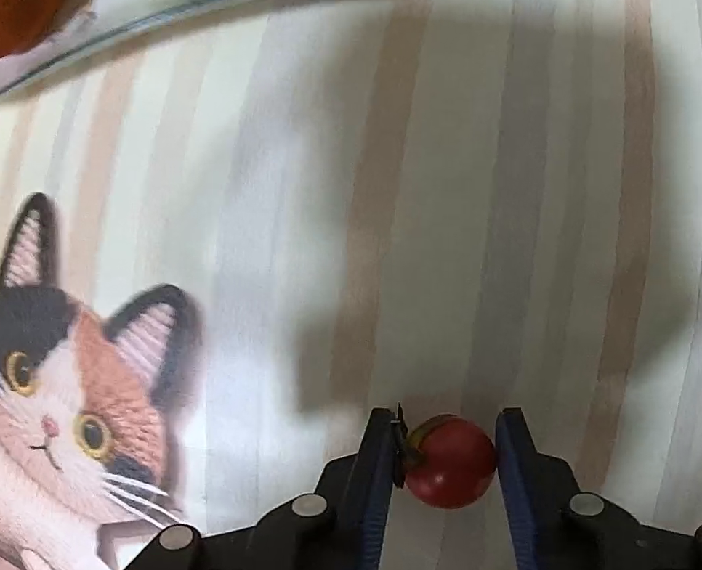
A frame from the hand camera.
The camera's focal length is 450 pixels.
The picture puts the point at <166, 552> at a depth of 7cm.
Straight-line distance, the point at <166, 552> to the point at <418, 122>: 13cm.
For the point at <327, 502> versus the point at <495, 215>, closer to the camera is the point at <327, 502>.
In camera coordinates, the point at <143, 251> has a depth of 13cm.
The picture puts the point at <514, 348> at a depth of 13cm.
